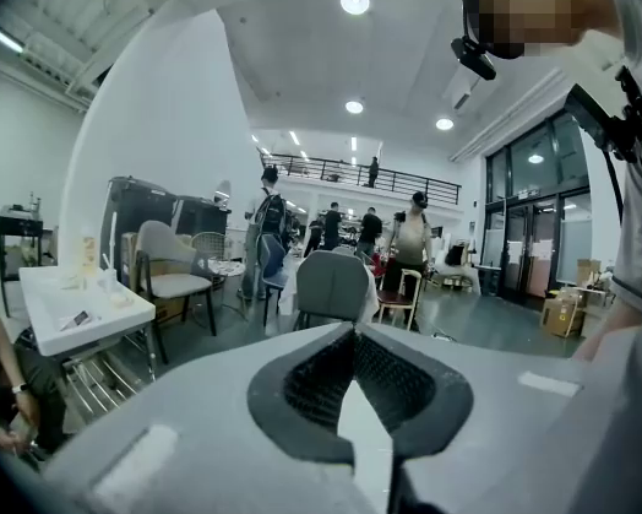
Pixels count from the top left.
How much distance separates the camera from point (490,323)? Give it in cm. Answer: 203 centimeters
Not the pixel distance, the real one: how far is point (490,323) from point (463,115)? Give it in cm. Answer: 592 centimeters
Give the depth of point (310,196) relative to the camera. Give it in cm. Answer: 617 centimeters
